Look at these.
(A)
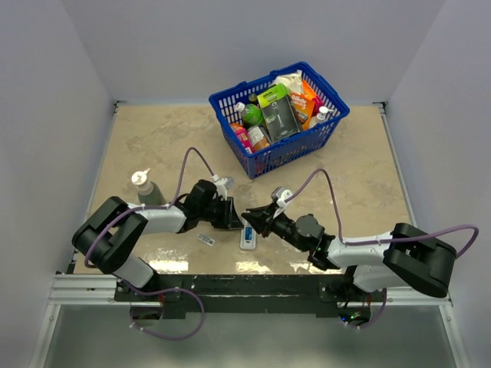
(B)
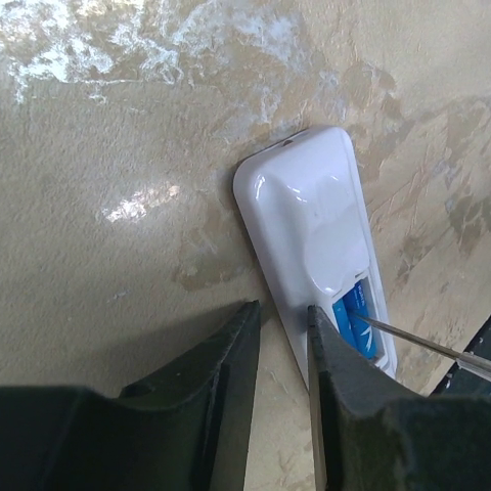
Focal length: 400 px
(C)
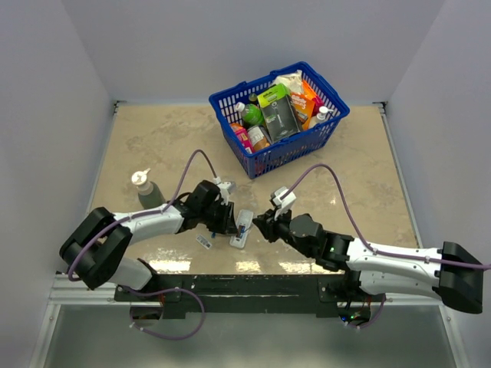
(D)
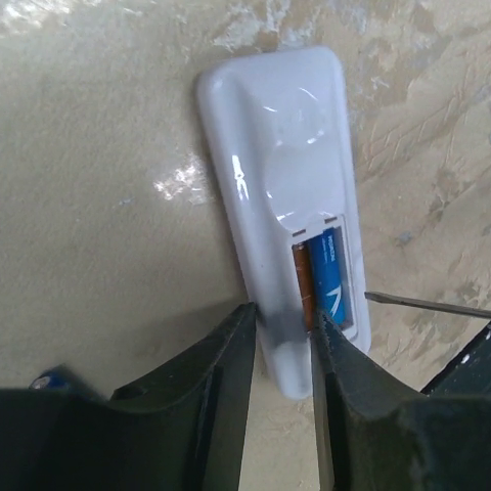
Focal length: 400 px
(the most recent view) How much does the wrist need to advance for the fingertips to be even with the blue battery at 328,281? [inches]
0.4 inches
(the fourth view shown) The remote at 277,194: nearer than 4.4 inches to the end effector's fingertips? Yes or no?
yes
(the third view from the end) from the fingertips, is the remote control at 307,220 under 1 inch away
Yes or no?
no
